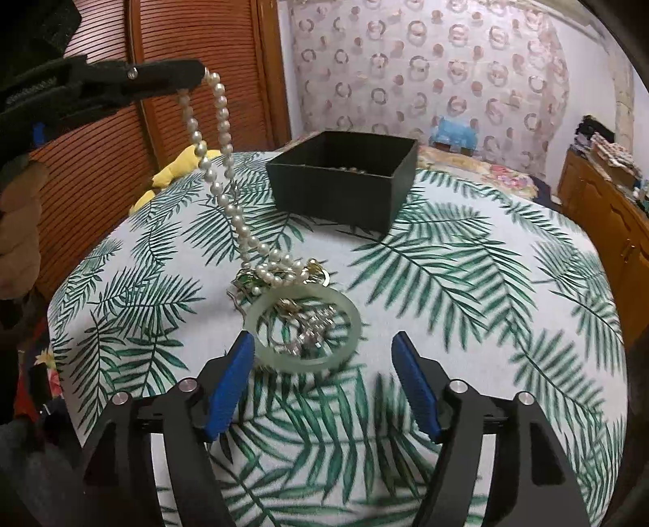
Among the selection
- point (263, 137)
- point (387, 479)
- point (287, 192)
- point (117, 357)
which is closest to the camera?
point (387, 479)

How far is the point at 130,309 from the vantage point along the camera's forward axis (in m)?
0.187

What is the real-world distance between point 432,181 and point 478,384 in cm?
26.0

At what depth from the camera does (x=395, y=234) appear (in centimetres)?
22.0

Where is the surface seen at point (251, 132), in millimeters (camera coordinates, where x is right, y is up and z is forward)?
(-383, 752, 1146)

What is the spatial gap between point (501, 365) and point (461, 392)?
0.089 m

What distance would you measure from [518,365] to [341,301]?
0.436ft

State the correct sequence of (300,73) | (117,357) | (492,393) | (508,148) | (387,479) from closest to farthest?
(387,479) → (492,393) → (117,357) → (508,148) → (300,73)

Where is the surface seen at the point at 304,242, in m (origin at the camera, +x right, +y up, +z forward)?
(-0.016, 0.028, 0.224)

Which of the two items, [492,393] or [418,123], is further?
[418,123]

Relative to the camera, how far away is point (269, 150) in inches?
51.77

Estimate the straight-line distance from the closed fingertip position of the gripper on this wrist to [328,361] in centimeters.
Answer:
1.4

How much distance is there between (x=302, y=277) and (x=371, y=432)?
0.365 ft

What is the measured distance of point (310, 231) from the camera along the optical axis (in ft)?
0.771

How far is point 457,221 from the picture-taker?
8.93 inches

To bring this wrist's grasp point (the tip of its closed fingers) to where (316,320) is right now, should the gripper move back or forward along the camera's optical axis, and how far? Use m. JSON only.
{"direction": "forward", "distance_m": 0.032}

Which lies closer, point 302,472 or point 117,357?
point 302,472

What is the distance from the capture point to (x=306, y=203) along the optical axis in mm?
240

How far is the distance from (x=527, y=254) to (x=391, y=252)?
14.4 centimetres

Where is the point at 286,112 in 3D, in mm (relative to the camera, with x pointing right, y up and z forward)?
(-346, 1549, 2030)

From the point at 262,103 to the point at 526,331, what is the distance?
4.840 ft

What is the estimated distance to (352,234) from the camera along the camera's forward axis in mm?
225

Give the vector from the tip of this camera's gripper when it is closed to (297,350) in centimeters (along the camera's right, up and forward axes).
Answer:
(-1.6, -0.9, 1.3)

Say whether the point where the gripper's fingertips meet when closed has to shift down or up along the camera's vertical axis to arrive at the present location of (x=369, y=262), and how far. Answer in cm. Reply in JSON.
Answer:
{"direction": "up", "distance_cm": 4.5}

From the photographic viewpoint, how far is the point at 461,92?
1294mm

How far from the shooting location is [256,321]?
162mm

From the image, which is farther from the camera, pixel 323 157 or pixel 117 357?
pixel 323 157
